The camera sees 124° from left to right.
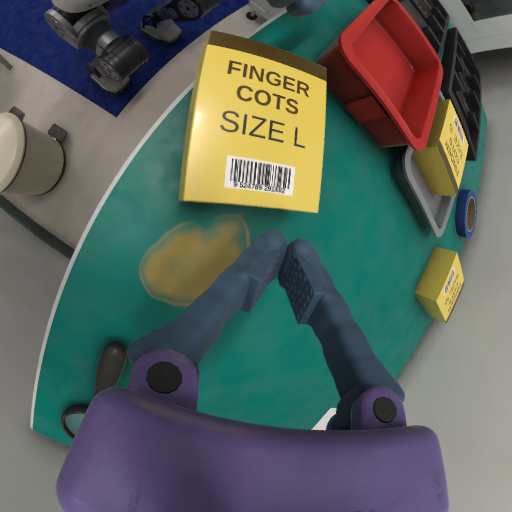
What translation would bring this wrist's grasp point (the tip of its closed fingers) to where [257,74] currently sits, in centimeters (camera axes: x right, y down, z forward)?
(-1.4, -12.7, -0.3)

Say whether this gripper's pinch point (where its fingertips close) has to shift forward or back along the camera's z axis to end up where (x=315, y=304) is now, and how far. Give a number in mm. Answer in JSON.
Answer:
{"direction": "back", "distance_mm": 35}

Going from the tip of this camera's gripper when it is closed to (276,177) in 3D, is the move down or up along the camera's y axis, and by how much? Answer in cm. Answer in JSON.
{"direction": "up", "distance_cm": 5.3}

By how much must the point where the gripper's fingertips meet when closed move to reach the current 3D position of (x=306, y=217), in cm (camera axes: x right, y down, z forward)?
(3.5, -3.8, 9.6)

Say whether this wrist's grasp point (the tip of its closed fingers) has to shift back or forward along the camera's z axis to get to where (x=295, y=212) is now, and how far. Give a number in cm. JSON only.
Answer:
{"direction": "forward", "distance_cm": 9.0}

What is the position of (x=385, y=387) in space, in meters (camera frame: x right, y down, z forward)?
(0.042, 0.043, 0.060)

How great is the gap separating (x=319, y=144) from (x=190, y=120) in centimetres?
9.6

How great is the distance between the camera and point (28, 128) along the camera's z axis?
1.278ft

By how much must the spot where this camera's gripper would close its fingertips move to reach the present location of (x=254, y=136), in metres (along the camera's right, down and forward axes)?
(-0.016, -0.079, 0.008)

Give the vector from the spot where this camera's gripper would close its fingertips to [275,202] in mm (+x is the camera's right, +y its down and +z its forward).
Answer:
(-2, -36, 25)

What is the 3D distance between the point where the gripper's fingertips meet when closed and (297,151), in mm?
79

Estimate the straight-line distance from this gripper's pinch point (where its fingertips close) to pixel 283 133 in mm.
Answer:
87

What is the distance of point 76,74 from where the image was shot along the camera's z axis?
1.927 feet

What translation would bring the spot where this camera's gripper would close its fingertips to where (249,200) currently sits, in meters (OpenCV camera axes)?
(-0.019, -0.036, 0.017)

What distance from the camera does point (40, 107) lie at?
0.561 meters

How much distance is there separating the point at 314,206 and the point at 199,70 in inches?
5.34

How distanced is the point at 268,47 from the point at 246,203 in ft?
0.411

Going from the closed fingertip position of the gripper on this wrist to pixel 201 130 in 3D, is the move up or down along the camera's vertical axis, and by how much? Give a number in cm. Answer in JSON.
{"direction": "up", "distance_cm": 7.7}

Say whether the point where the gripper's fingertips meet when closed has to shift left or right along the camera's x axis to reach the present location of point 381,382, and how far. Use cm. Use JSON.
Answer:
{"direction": "right", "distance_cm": 2.7}

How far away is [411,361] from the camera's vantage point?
0.430m
